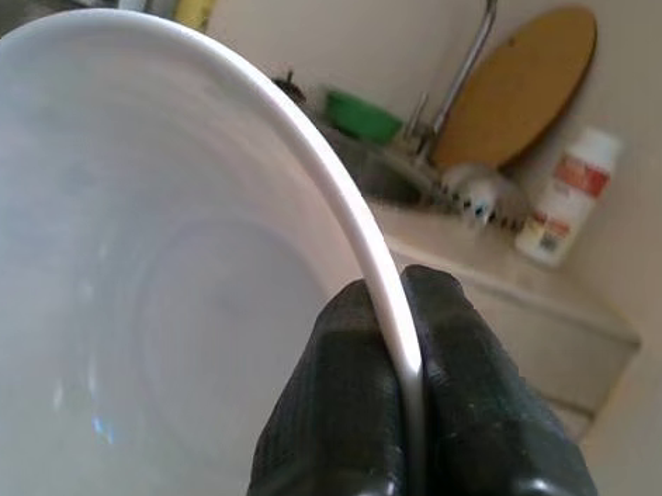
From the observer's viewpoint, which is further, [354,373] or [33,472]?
[33,472]

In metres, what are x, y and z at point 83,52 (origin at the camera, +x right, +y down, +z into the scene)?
(-0.046, -0.036, 0.107)

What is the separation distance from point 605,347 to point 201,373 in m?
0.45

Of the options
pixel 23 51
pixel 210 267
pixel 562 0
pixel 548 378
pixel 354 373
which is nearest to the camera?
pixel 354 373

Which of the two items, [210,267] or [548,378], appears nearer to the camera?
[210,267]

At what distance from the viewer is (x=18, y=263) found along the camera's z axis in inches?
5.60

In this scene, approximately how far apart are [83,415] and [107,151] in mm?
68

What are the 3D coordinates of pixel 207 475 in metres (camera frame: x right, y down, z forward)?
(-0.030, 0.056, 0.139)

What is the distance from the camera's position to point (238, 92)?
8.5 centimetres

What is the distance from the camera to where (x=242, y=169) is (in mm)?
119

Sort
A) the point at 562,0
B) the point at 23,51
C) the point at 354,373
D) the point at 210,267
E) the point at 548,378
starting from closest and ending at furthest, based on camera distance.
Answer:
the point at 354,373 → the point at 23,51 → the point at 210,267 → the point at 548,378 → the point at 562,0

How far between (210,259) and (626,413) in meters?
0.47

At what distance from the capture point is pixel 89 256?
0.14m

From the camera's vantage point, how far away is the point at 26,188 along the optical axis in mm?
135

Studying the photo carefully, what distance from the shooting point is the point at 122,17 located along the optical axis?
0.10 meters

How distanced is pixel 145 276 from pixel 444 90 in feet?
2.98

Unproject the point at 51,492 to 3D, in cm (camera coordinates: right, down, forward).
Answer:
(-6.9, 6.1, 14.0)

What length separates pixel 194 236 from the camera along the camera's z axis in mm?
136

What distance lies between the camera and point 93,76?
0.11 meters

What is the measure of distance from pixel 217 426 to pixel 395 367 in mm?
87

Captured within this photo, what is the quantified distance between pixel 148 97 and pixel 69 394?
0.266ft

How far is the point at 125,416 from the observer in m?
0.15

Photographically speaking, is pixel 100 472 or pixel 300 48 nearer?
pixel 100 472
